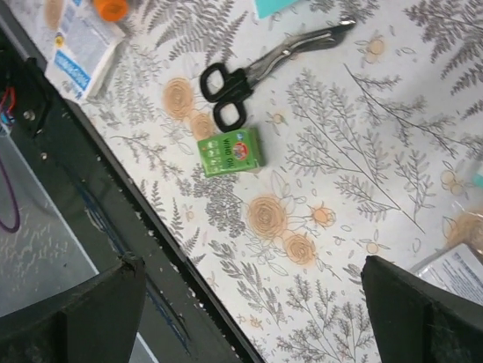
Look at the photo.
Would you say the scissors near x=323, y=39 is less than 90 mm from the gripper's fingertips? No
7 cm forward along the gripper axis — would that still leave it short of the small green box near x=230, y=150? Yes
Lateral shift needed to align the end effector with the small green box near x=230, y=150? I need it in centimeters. Maybe 2.2 cm to the left.
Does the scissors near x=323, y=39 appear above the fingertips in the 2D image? Yes.
